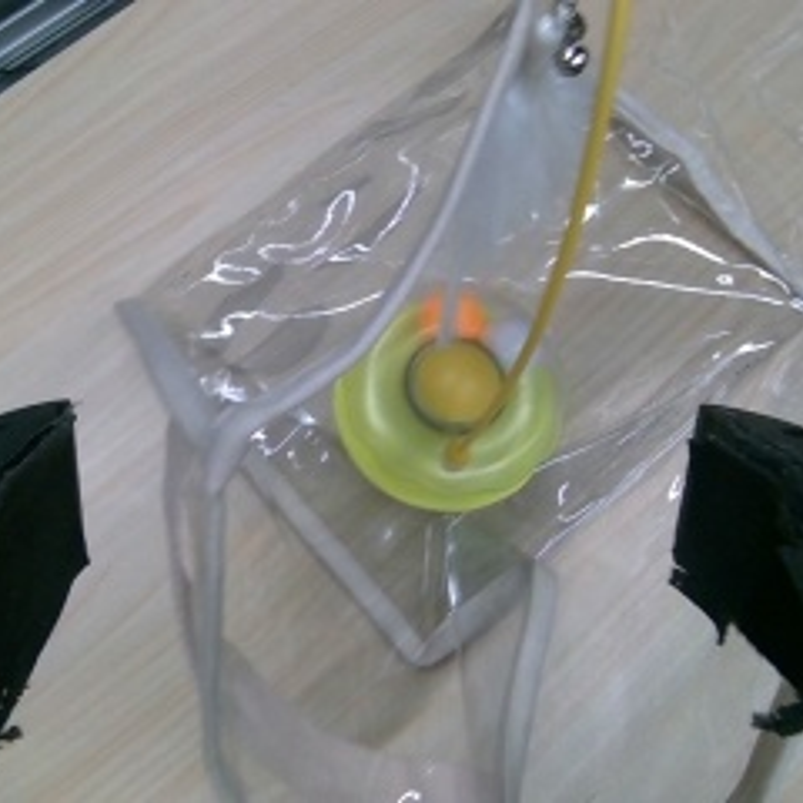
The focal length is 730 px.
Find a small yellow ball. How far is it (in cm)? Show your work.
Pixel: (453, 373)
Opposite edges: (422, 350), (483, 411)
Size in pixels = sqrt((483 - 422)^2 + (411 - 350)^2) = 86 px
True size ≈ 3.5 cm
Distance = focal length * true size / size in pixels = 730 * 3.5 / 86 = 29.7 cm
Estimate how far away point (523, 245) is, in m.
0.339
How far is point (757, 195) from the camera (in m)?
0.340
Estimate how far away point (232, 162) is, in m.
0.354
